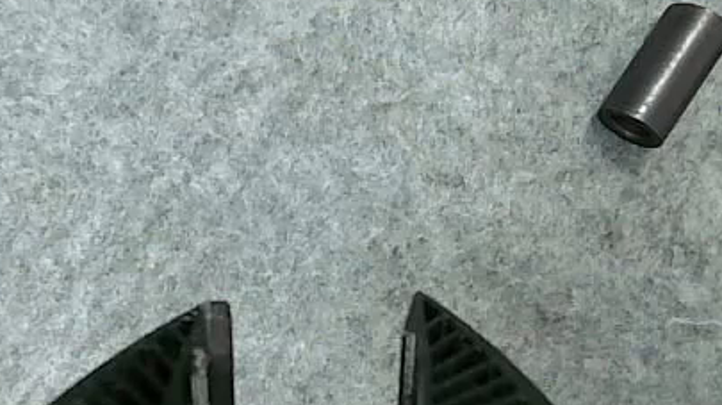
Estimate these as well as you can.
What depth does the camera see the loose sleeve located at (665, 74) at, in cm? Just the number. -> 18.4
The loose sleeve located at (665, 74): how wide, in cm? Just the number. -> 1.6
